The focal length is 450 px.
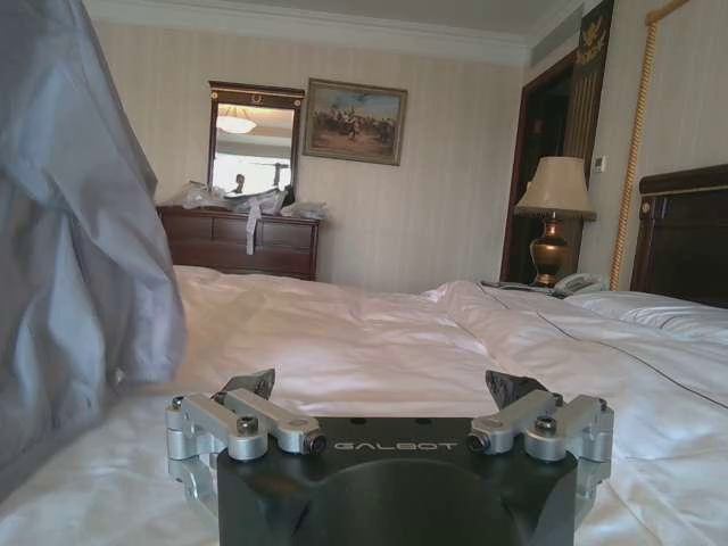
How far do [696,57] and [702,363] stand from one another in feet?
5.897

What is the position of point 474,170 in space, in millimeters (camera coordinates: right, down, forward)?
(989, -904, 3778)

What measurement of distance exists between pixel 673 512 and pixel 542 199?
2.243m

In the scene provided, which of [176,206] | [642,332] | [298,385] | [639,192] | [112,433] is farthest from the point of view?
[176,206]

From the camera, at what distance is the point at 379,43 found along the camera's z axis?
11.899 feet

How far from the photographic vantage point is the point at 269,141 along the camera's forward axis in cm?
363.0

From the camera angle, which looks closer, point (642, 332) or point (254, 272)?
point (642, 332)

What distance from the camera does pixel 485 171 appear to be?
378.3 centimetres

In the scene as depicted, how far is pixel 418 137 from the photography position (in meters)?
3.725

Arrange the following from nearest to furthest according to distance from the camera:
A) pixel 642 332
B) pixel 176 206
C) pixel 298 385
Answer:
pixel 298 385 < pixel 642 332 < pixel 176 206

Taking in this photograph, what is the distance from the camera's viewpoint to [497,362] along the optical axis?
885 mm

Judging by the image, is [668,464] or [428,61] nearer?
[668,464]

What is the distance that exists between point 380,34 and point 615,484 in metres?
3.861

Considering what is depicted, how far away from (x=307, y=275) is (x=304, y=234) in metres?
0.304

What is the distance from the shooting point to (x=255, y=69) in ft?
11.795

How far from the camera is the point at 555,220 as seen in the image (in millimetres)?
2498

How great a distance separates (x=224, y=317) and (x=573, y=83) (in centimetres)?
279.0

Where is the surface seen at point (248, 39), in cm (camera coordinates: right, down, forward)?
(-89.0, -191.9, 357.0)

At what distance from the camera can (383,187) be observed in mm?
3756

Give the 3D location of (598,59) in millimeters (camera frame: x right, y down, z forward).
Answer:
(1404, -1267, 2571)

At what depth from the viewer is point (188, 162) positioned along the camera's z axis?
143.36 inches

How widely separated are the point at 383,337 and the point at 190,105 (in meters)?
3.330

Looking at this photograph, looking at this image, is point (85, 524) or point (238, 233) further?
point (238, 233)
